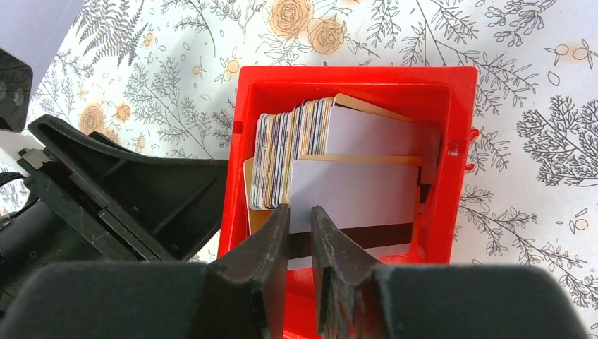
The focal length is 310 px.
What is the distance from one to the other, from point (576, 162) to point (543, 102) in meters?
0.038

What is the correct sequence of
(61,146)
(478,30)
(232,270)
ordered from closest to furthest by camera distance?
1. (232,270)
2. (61,146)
3. (478,30)

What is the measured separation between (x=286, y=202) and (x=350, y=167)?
0.036 meters

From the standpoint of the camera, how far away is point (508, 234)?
0.605 ft

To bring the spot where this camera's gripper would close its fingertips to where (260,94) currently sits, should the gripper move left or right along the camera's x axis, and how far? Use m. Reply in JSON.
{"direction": "left", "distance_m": 0.023}

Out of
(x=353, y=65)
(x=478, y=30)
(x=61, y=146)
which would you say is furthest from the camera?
(x=353, y=65)

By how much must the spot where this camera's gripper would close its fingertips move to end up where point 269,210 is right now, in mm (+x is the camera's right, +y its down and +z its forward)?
(-16, 1, 9)

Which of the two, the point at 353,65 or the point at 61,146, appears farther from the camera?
the point at 353,65

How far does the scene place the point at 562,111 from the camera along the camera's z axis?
0.174 meters

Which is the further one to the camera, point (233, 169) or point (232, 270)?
point (233, 169)

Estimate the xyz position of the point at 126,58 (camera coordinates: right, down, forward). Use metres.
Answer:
(-0.189, -0.124, 0.326)

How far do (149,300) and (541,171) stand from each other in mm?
216

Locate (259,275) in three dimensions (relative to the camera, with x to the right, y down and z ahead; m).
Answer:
(-0.009, 0.022, 0.066)

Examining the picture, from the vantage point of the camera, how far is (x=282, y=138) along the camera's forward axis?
15.5 centimetres

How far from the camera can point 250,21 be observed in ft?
0.861

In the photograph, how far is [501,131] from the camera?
0.611 feet

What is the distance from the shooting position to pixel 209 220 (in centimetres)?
18.3

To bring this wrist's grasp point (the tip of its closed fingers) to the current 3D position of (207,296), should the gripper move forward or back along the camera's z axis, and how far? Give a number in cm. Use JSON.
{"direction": "back", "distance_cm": 11.4}

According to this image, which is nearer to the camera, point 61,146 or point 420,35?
point 61,146

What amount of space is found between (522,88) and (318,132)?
134mm

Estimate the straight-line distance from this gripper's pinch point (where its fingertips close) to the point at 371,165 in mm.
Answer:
43

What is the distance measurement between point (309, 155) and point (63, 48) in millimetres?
406

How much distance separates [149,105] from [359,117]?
9.71 inches

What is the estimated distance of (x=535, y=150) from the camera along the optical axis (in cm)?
17.9

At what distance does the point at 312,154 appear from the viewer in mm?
149

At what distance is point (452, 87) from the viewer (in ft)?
0.449

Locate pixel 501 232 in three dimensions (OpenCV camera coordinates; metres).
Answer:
(0.123, 0.036, 0.186)
